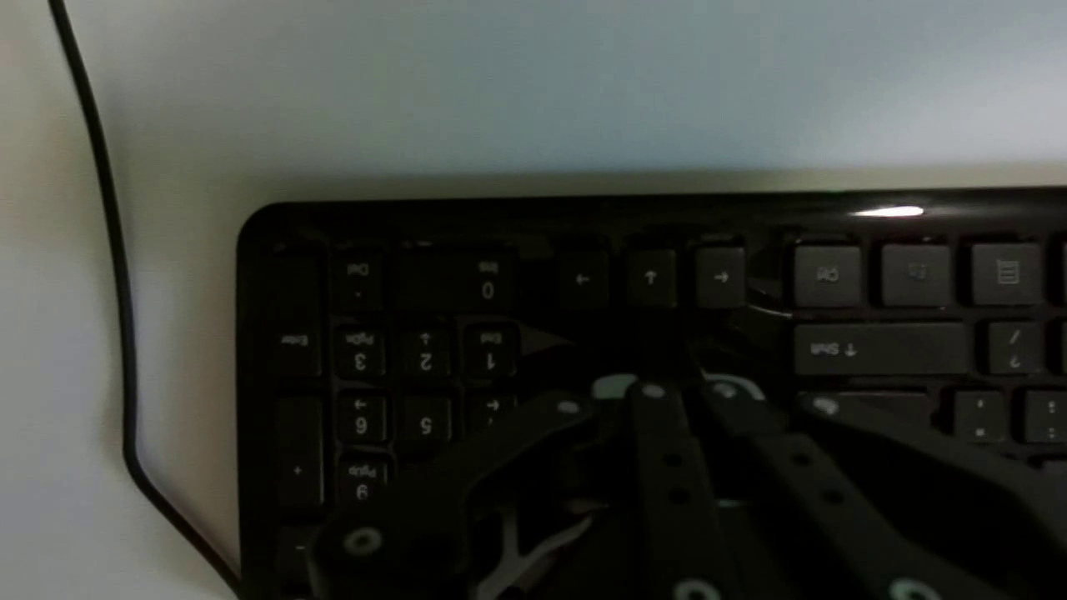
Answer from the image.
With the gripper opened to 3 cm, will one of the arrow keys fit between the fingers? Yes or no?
Yes
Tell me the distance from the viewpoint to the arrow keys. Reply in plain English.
The arrow keys have a depth from the camera of 17 cm.
